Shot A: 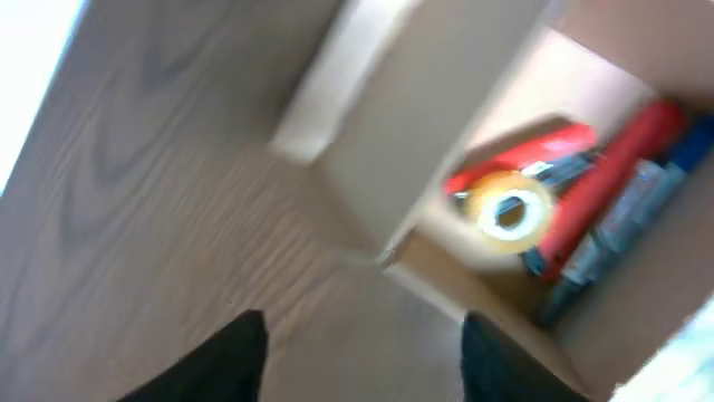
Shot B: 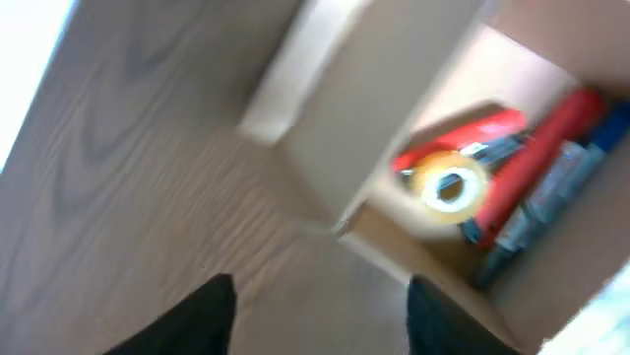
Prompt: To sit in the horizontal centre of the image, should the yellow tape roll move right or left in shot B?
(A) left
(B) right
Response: A

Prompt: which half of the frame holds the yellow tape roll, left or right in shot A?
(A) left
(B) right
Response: B

